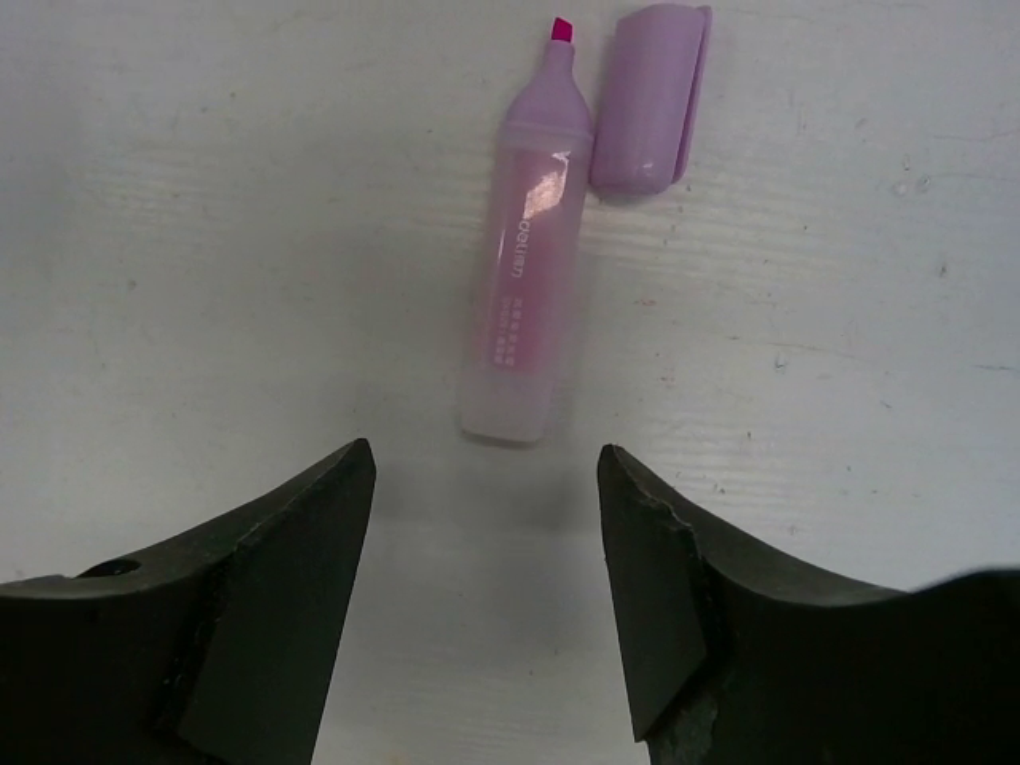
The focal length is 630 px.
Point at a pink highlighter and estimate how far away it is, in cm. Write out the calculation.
Pixel: (547, 134)
Edge pixels: (488, 223), (577, 236)
Size in pixels = sqrt((577 - 488)^2 + (236 - 223)^2) = 90 px
Actual size ≈ 2.3 cm
Depth = focal length * actual size / size in pixels = 630 * 2.3 / 90 = 16.1 cm
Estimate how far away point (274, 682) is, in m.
0.090
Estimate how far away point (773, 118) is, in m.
0.158
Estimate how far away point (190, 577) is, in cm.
7.1
